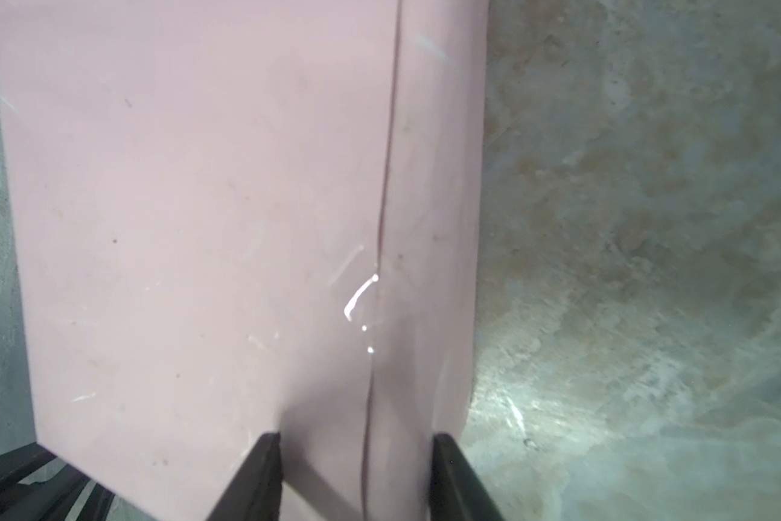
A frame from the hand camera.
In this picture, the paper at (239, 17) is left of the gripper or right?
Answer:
Left
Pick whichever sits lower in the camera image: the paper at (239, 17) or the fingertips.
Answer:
The fingertips
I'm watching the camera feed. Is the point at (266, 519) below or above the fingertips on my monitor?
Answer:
Below
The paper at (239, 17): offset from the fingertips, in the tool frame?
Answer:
Left 2.3 cm, up 8.6 cm, forward 3.4 cm
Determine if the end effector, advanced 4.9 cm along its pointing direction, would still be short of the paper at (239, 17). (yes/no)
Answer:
No
